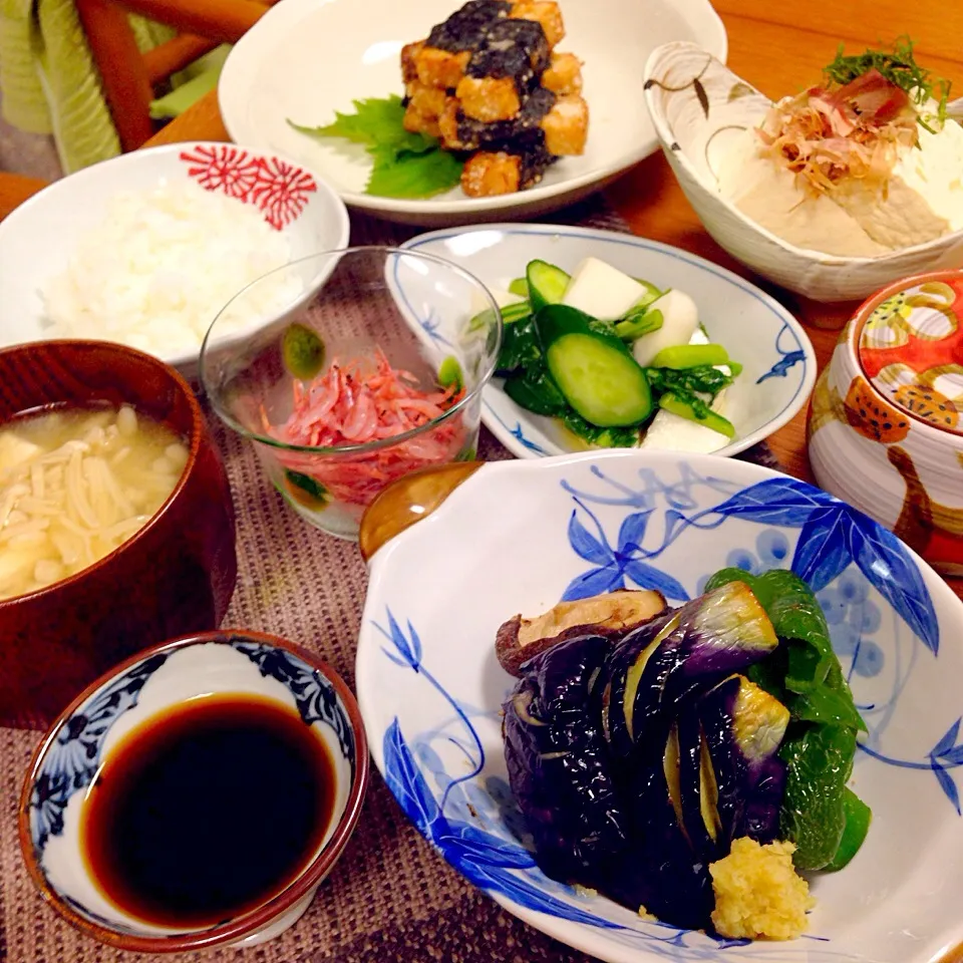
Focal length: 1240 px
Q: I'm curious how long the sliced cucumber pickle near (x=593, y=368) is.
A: 0.050 m
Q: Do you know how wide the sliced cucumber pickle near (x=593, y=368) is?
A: 0.026 m
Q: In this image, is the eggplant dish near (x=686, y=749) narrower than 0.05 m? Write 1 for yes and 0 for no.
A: 0
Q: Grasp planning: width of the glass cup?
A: 0.080 m
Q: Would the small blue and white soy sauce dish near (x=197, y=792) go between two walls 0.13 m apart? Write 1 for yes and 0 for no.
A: 1
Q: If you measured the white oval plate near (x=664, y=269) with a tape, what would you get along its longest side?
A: 0.155 m
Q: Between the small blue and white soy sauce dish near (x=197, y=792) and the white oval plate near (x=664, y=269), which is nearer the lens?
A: the small blue and white soy sauce dish
